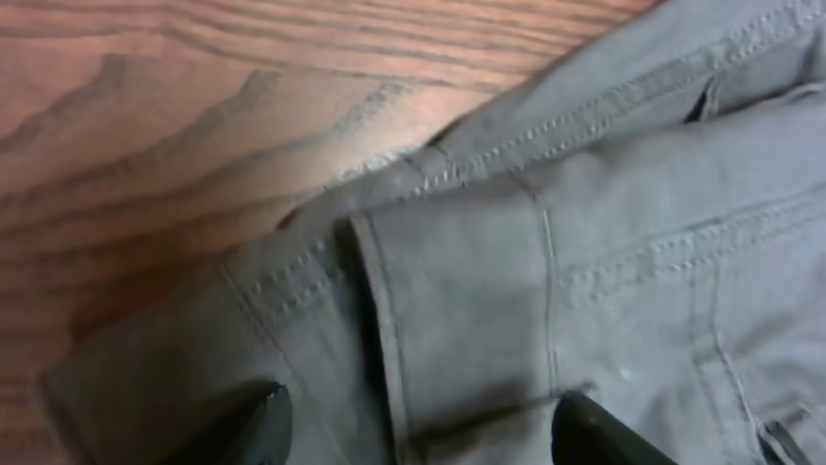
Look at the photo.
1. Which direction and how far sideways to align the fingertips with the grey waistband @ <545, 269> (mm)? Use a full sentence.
The side-to-side move that centers the gripper on the grey waistband @ <545, 269> is 29 mm to the right.
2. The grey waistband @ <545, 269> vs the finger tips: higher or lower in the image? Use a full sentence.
The grey waistband @ <545, 269> is higher in the image.
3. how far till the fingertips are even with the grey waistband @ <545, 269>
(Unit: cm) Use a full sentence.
The gripper's remaining advance to be level with the grey waistband @ <545, 269> is 3 cm.
